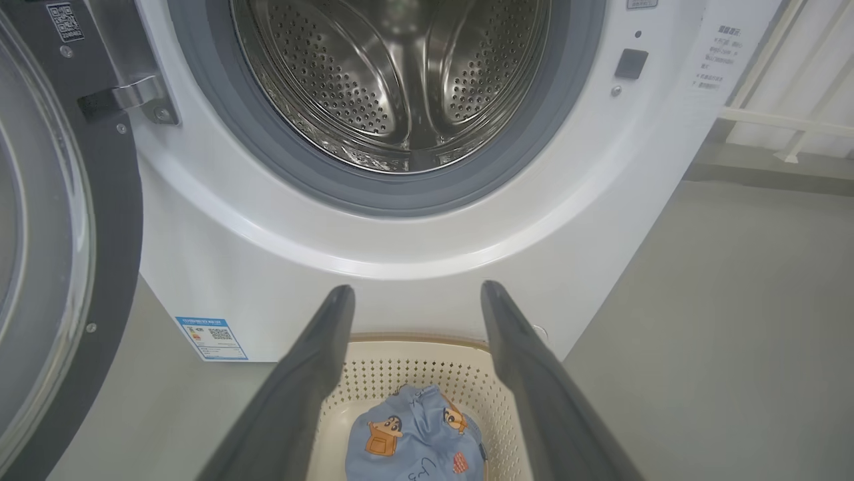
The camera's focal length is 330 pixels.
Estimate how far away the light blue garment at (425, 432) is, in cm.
40.1
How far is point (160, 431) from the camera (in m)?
0.441
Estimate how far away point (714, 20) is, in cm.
23.4
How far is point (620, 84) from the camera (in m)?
0.279
